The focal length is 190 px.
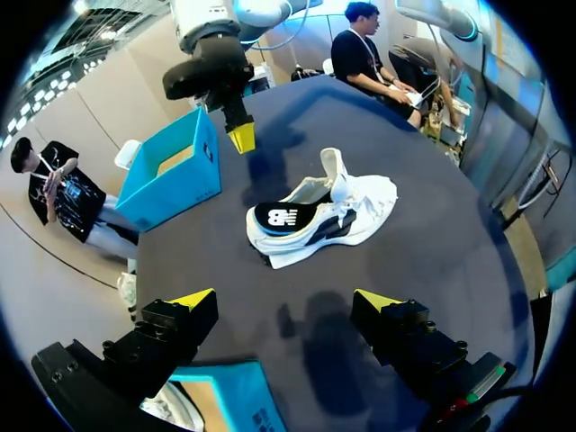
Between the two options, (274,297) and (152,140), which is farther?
(152,140)

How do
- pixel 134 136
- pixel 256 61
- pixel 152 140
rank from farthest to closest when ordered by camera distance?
pixel 134 136, pixel 256 61, pixel 152 140

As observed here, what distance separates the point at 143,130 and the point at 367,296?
2.936 metres

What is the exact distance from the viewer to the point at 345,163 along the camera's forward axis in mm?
444

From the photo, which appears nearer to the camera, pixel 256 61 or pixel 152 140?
pixel 152 140

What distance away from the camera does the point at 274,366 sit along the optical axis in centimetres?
25.3

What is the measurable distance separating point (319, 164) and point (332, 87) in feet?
1.820

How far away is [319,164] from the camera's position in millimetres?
459

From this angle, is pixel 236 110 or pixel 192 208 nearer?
pixel 236 110

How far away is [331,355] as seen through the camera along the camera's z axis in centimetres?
24.6

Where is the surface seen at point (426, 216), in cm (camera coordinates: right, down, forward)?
(29.6, -0.8, 32.4)

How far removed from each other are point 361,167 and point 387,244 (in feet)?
0.665

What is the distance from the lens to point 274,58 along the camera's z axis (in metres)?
1.574

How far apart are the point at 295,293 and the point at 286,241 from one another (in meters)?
0.102

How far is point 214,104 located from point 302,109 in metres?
0.490

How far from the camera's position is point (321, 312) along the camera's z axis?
0.289 m

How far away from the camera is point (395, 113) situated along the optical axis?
1.717 feet

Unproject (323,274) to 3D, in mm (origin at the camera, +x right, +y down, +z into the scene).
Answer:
(66, 96, 322)

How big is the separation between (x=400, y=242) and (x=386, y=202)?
85mm

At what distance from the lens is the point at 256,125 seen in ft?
2.088

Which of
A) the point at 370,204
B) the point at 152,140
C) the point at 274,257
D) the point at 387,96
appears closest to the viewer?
the point at 370,204

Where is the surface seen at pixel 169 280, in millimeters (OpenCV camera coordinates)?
(-282, 145, 382)

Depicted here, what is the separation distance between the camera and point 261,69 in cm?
137.7
